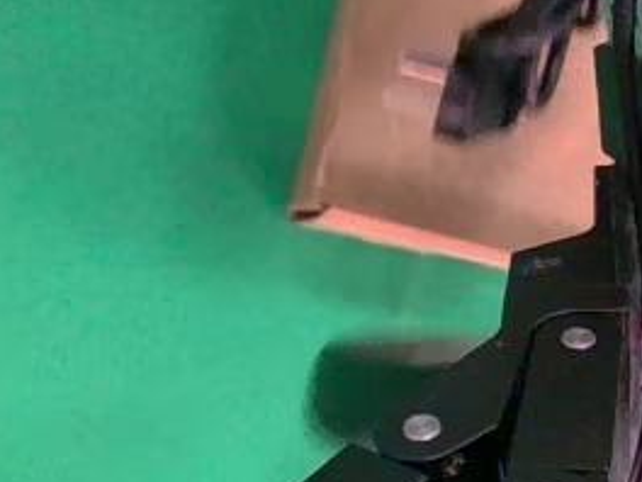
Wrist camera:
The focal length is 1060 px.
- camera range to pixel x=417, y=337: 453 mm
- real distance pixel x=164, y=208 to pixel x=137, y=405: 74 mm
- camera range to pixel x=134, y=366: 429 mm
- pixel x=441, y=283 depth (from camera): 455 mm
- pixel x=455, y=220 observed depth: 445 mm
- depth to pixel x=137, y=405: 430 mm
